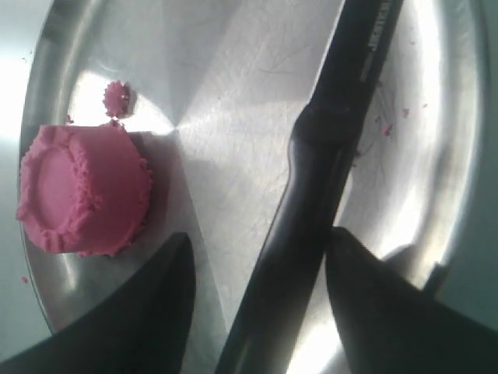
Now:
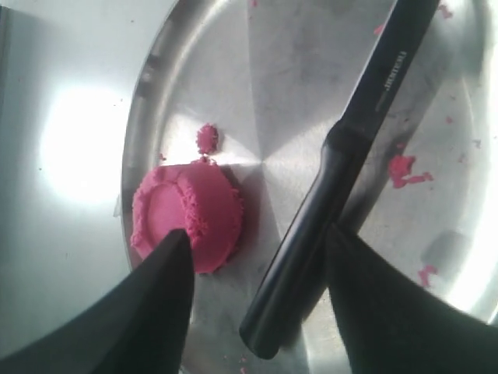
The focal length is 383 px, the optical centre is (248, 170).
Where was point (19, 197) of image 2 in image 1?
out of view
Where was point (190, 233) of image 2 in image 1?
[80, 207]
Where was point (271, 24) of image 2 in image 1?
out of view
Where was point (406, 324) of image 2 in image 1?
on the gripper
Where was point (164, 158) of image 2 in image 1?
[72, 121]
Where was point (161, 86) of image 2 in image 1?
[70, 35]
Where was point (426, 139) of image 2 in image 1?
hidden
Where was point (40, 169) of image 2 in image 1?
out of view
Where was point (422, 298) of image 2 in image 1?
on the gripper
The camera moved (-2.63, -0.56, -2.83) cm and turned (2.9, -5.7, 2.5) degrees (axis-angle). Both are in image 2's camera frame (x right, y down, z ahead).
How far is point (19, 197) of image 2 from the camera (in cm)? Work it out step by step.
Same point in image 1: out of view, so can't triangulate
Depth by eye ≈ 50.7 cm
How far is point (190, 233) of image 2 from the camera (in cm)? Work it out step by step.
Same point in image 1: (80, 207)
Lens distortion: small
With the camera's turn undone = (80, 207) rotated by (-2.9, 5.7, -2.5) degrees = (125, 231)
Disparity in x = 125 - 190 = -65 px
Pixels from centre = 125 - 248 = -123 px
Depth = (focal length * move right - pixels from centre * move ahead) / disparity = (383 * (-2.63) - (-123) * (-2.83)) / (-65) = (-1007.29 - 348.09) / (-65) = -1355.38 / (-65) = 20.9 cm
